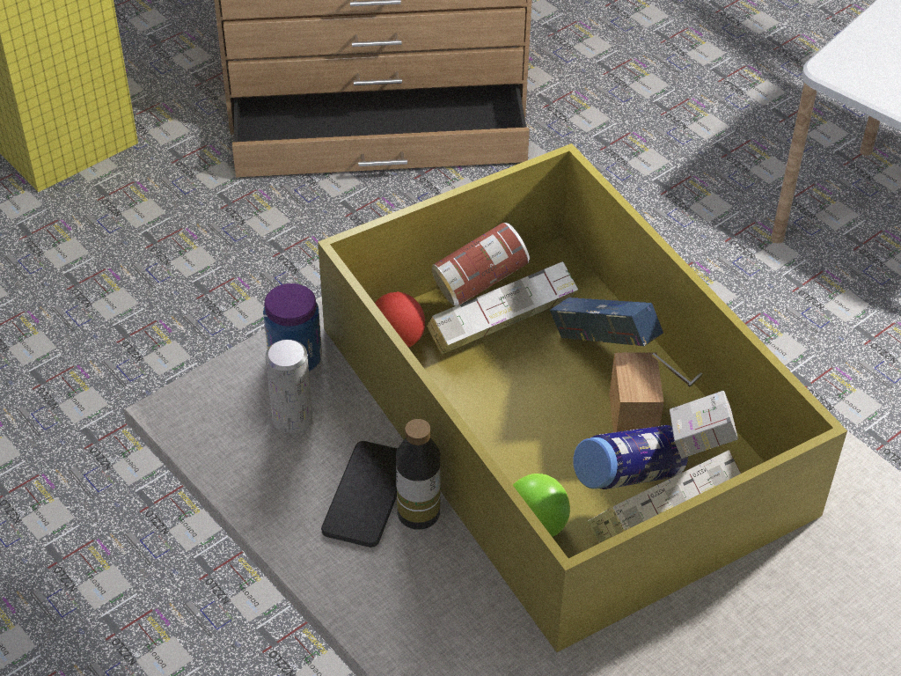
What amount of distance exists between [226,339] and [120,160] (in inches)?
24.52

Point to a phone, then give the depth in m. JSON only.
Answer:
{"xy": [363, 495], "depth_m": 2.060}

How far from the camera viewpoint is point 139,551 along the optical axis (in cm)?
296.9

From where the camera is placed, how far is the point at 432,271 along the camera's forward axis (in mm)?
2222

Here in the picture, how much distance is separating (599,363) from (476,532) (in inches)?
13.48

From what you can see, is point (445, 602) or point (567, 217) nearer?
point (445, 602)

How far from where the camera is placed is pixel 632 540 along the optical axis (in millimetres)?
1827

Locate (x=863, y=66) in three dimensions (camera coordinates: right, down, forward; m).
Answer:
(0.818, -0.538, 3.212)

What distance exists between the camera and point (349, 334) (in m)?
2.17

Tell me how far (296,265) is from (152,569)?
811 millimetres

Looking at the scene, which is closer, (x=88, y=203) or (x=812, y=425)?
(x=812, y=425)

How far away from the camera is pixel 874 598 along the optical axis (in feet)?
6.47

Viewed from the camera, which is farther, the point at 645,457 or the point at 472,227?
the point at 472,227

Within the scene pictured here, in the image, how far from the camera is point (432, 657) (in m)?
1.91

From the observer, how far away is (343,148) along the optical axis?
3.61m

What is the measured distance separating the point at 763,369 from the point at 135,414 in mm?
824

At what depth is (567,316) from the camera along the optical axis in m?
2.21

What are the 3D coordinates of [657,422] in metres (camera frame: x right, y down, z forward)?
(0.268, 0.110, 2.096)
